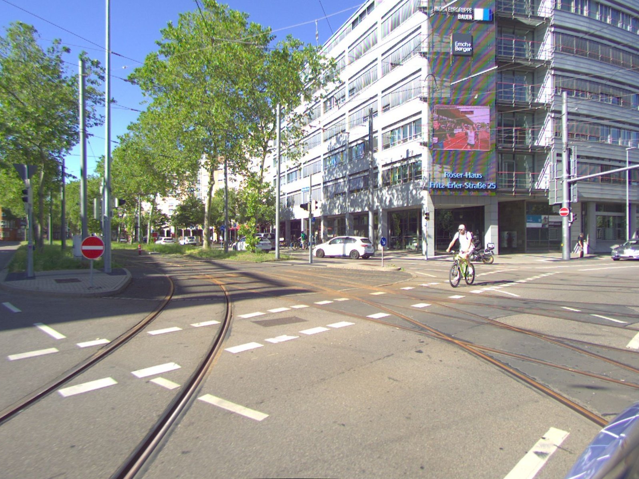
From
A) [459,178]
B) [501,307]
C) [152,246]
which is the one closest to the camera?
[501,307]

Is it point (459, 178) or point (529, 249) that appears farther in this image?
point (529, 249)

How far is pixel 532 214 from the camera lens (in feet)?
112

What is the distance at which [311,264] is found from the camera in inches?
786

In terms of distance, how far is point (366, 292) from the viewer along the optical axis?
10482 millimetres

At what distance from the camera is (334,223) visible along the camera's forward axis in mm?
50127

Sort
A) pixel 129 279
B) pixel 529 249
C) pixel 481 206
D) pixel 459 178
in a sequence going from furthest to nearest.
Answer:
pixel 481 206 > pixel 529 249 > pixel 459 178 > pixel 129 279

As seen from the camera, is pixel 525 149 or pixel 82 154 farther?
pixel 525 149

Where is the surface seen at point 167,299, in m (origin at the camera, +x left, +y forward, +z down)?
(3.62, 9.21, 1.38)

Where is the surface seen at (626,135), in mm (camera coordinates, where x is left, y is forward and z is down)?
(-26889, 36408, -8777)

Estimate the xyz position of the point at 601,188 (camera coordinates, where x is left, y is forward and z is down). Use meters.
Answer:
(-22.92, 33.78, -4.02)

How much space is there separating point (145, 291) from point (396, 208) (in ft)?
99.5

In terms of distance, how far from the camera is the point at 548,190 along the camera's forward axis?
32.3m

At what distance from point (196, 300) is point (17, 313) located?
137 inches

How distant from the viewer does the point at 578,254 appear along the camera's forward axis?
31616mm

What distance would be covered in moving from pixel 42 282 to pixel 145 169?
124 feet

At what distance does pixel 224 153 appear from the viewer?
36124mm

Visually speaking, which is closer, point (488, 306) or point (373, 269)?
point (488, 306)

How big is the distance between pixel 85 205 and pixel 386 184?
25.4 m

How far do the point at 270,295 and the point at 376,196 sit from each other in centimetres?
2832

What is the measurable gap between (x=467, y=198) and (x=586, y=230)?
1189cm

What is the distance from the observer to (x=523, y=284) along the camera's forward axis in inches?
500

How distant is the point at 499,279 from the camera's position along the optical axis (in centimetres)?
1403
